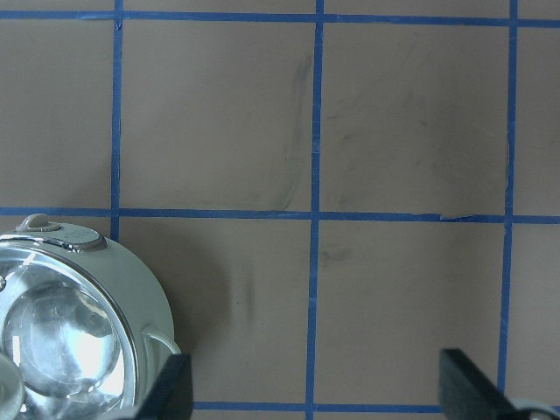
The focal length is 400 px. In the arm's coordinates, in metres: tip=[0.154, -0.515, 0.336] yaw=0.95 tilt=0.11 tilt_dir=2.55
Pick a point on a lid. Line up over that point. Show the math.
Lid: at (63, 332)
Where the gripper would land: (294, 263)
Gap right in the image ≈ -0.258 m
Gap up in the image ≈ -0.067 m
Image right, in the arm's axes = (cos(yaw), sin(yaw)) = (cos(0.95), sin(0.95)) = (0.582, 0.813)
Image up, in the arm's axes = (-sin(yaw), cos(yaw)) = (-0.813, 0.582)
Move = gap right × image right + gap up × image up = -0.258 × (0.582, 0.813) + (-0.067) × (-0.813, 0.582) = (-0.096, -0.249) m
Target = tip + move = (0.154, -0.515) + (-0.096, -0.249) = (0.058, -0.764) m
Distance to move = √((-0.096)² + (-0.249)²) = 0.267 m
Lined up before the move (within 0.02 m)? 0.267 ≥ 0.02, so no
